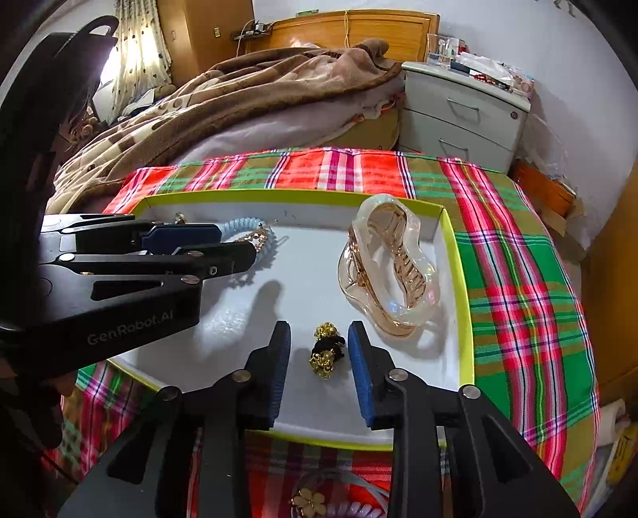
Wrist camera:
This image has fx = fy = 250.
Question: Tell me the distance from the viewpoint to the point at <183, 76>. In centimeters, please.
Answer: 136.0

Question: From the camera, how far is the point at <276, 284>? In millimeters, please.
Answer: 162

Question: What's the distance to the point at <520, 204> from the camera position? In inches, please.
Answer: 8.0

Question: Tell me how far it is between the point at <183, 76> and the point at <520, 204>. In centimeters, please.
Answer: 235.5

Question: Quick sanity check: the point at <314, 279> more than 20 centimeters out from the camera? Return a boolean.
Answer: False

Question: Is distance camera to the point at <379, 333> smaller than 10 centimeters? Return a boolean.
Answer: False

